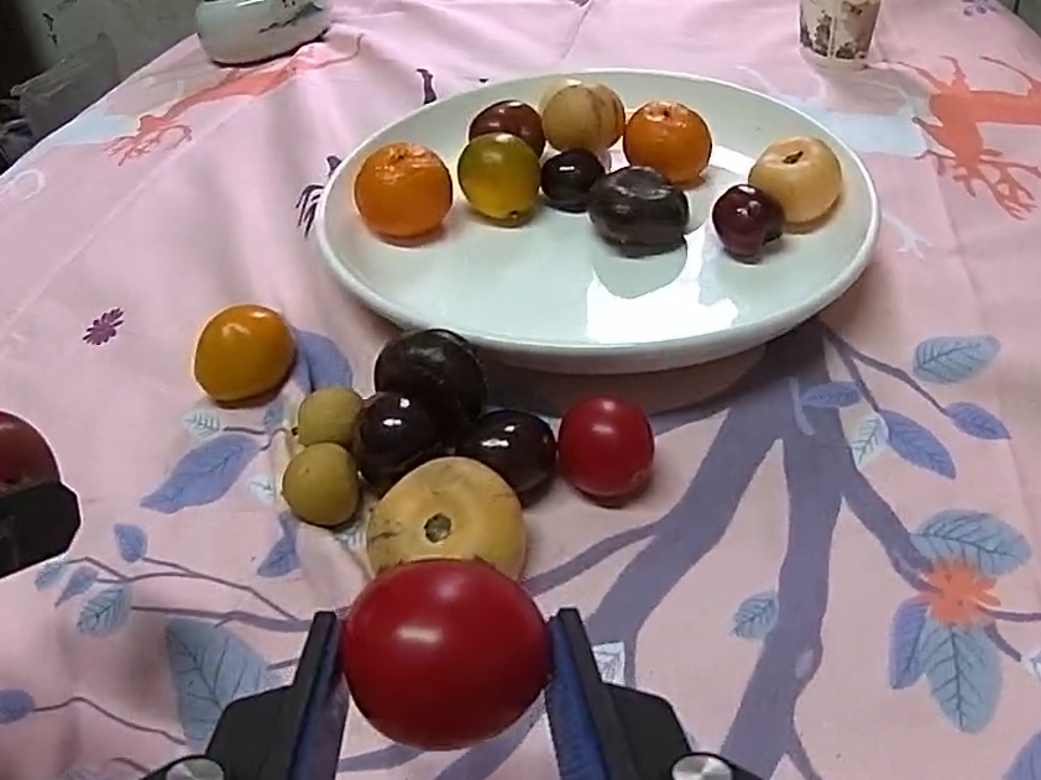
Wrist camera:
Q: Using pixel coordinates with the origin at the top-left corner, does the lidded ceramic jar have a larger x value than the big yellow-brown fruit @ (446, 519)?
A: no
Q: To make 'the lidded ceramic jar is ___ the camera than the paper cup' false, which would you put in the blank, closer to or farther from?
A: closer to
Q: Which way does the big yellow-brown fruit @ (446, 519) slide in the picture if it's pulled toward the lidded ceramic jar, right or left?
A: left
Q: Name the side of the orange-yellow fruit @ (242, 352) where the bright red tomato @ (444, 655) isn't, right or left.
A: left
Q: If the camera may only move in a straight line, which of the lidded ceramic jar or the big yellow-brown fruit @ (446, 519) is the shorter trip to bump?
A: the big yellow-brown fruit
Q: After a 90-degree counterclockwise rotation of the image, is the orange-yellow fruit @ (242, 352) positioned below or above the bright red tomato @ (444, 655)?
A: below
